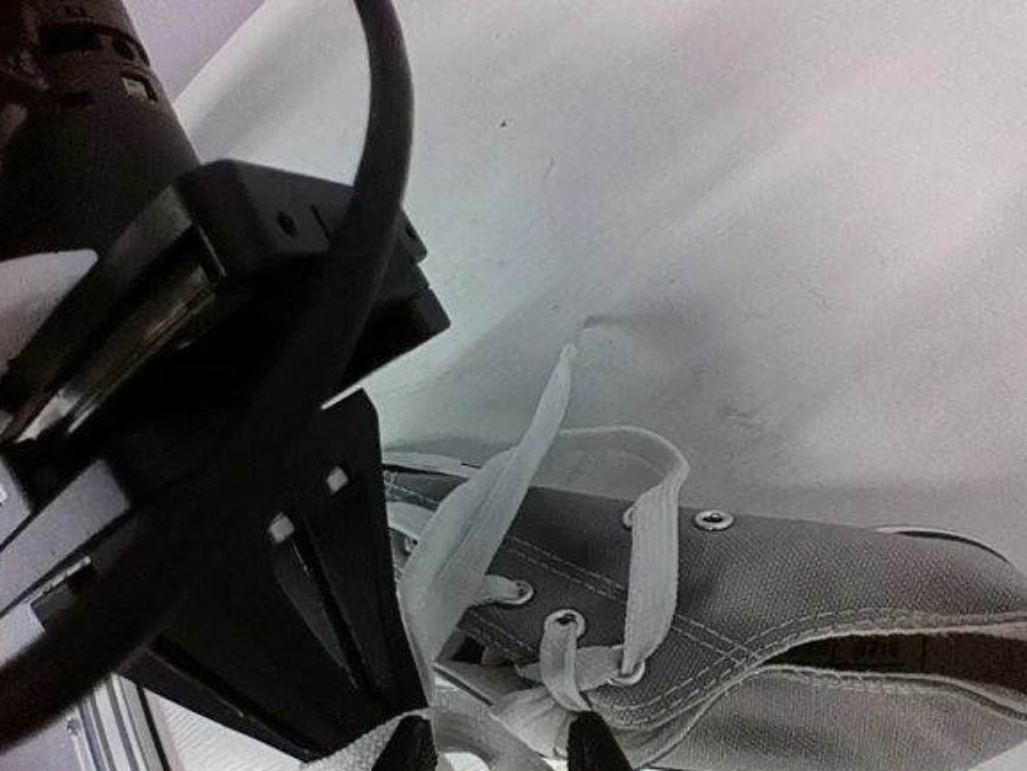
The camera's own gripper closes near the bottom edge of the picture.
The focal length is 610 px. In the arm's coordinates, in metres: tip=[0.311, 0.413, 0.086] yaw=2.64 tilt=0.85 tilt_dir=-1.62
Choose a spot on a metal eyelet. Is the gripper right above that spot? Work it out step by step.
Metal eyelet: at (715, 519)
Where the gripper would land: (573, 706)
Gap right in the image: about 0.028 m
Gap up in the image: about 0.040 m
Image right, in the arm's axes = (cos(yaw), sin(yaw)) = (cos(2.64), sin(2.64)) = (-0.877, 0.481)
Image up, in the arm's axes = (-sin(yaw), cos(yaw)) = (-0.481, -0.877)
Move = gap right * image right + gap up * image up = 0.028 * (-0.877, 0.481) + 0.040 * (-0.481, -0.877) = (-0.044, -0.022) m
Goal = tip + move = (0.311, 0.413) + (-0.044, -0.022) = (0.267, 0.391) m
Distance to move = sqrt((-0.044)^2 + (-0.022)^2) = 0.049 m
Lined up (within 0.02 m)? 0.049 >= 0.02, so no
